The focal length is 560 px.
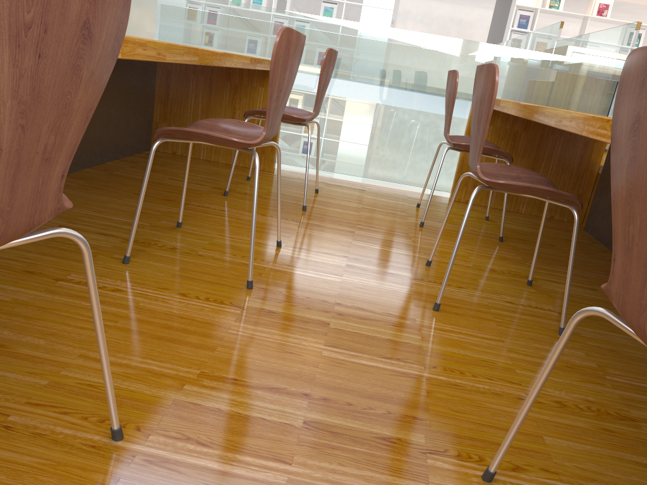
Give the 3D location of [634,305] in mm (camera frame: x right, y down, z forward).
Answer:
(350, 72, 631)

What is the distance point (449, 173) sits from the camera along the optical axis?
3.28m

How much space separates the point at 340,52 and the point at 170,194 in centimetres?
134

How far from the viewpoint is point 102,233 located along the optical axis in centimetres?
178

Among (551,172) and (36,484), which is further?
(551,172)

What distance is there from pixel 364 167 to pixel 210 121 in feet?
5.26

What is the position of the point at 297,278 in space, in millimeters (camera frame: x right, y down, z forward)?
(-77, 109, 1682)

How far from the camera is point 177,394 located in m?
1.03

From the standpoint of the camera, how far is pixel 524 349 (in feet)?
4.79

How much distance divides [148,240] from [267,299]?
524 millimetres

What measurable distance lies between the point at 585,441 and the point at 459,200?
7.45ft

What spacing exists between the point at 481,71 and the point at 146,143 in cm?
215

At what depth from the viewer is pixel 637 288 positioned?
624 mm

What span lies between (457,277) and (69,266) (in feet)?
4.02

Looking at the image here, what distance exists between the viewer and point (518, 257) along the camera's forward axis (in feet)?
7.60

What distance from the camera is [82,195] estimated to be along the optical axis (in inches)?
84.6

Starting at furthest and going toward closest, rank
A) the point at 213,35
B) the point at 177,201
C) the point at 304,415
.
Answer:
the point at 213,35
the point at 177,201
the point at 304,415

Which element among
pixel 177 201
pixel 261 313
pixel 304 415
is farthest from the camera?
pixel 177 201

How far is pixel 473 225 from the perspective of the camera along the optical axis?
275 centimetres

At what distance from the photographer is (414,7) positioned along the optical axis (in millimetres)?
12175

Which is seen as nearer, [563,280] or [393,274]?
[393,274]

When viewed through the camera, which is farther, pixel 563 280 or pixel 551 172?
pixel 551 172

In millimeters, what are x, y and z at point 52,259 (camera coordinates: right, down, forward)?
(-737, 46, 1525)
